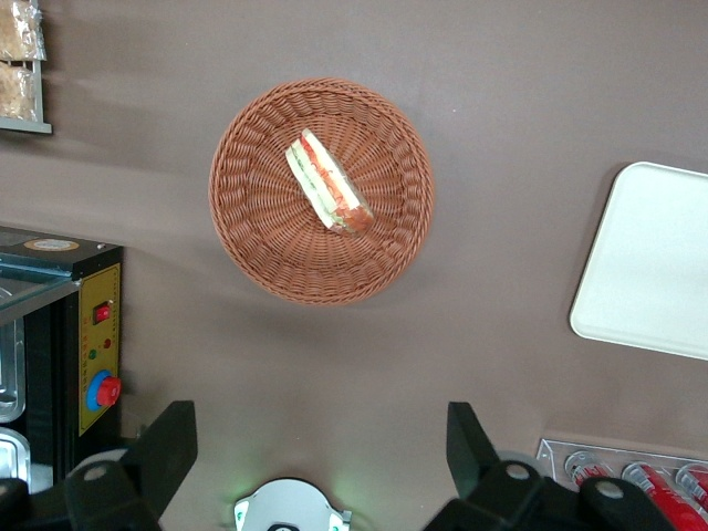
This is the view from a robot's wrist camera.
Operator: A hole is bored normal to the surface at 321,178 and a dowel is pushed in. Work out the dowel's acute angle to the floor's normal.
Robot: 42°
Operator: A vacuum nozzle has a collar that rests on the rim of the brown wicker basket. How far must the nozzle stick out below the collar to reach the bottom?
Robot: 4.5 centimeters
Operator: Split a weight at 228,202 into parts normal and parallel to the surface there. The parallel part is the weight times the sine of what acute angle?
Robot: 60°
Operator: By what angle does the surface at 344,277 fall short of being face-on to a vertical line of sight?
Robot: 45°
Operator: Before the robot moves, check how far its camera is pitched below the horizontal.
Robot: 76°
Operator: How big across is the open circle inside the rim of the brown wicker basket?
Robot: 27.2 centimeters
